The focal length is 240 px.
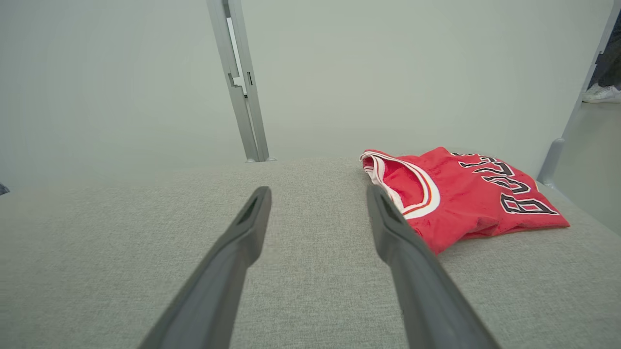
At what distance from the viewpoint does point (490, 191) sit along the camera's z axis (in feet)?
0.890

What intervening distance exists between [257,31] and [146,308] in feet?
2.059

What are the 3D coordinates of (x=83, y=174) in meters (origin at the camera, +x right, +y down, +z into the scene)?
(-0.795, 0.004, 0.815)

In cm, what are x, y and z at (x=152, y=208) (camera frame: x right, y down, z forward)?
(-22.8, 5.1, 34.3)

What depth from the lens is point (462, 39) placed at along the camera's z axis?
0.618 m

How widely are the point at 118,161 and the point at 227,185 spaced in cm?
65.5

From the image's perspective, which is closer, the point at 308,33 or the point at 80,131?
the point at 308,33

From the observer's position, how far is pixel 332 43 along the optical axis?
24.45 inches

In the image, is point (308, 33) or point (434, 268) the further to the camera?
point (308, 33)

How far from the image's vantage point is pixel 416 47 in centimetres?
62.6

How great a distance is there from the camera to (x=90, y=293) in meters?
0.227

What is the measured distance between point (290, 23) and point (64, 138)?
0.810 m

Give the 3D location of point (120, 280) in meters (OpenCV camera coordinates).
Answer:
(-0.194, 0.109, 0.239)

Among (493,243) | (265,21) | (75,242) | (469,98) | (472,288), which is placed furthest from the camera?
(469,98)

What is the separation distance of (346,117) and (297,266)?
1.833ft

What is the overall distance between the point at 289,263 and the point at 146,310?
5.25 inches

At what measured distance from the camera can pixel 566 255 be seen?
219 millimetres

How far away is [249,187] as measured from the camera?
0.375 m

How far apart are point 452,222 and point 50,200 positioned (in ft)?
2.038

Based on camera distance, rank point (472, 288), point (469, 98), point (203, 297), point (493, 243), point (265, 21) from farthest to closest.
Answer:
point (469, 98) → point (265, 21) → point (493, 243) → point (472, 288) → point (203, 297)

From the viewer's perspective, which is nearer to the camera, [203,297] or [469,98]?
[203,297]

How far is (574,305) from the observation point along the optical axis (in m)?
0.178

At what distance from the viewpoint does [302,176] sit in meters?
0.398
